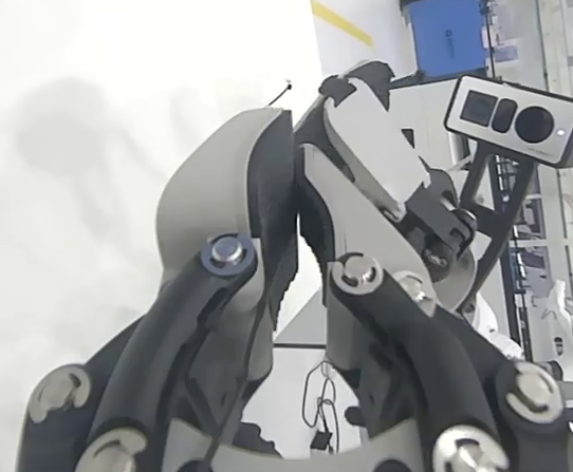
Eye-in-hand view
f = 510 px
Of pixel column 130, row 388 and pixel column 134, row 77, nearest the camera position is pixel column 130, row 388.
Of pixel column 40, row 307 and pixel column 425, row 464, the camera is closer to pixel column 425, row 464.
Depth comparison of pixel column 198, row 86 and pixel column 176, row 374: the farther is pixel column 198, row 86.
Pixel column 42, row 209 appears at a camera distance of 236 millimetres.
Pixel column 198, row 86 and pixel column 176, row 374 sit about 319 millimetres from each other.
